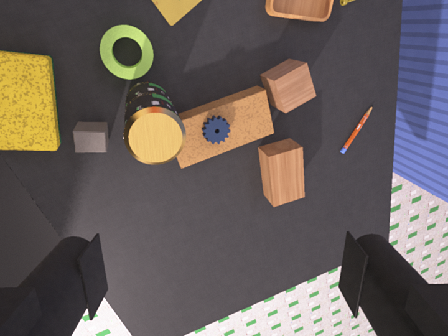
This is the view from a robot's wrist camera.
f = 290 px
Checking: how far is the sponge at column 28, row 102 from my camera right now? Use m. Round it.
0.30 metres

Range to the gear at column 213, row 126? Use m. Round it.
0.36 metres

What's the camera's distance to the block at column 91, row 137? Use m. Round it.
0.32 metres

In three-dimensional space, how far apart are the point at column 170, row 132 and the block at column 91, row 137? Use m. Round it.
0.13 metres

Which object lies further away from the lens, the can at column 152, row 125 or the box at column 240, row 118?
The box

how far away is the point at column 70, row 45 from the camera in this shot
Use m. Round it.
0.31 metres

Tell me if the point at column 138, row 199 is farther away than the point at column 95, row 21.
Yep

